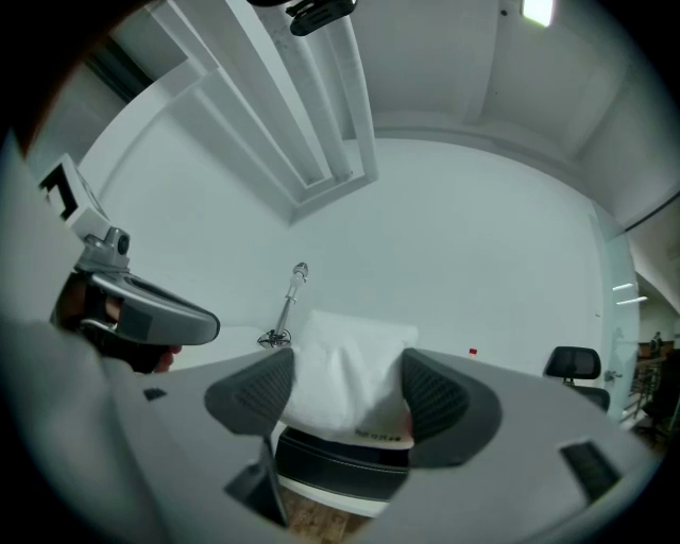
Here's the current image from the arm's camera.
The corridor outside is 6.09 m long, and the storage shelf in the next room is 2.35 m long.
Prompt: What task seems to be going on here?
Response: A gripper seems to be picking up or moving a soft white item, perhaps a cloth or a pack of tissues.

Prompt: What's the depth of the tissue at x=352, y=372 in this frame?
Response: 8.4 centimetres.

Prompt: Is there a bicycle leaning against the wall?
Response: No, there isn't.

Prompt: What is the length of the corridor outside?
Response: 6.09 m

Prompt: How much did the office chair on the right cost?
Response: The photo can't show that.

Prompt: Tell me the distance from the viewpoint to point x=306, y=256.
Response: 96.7 centimetres.

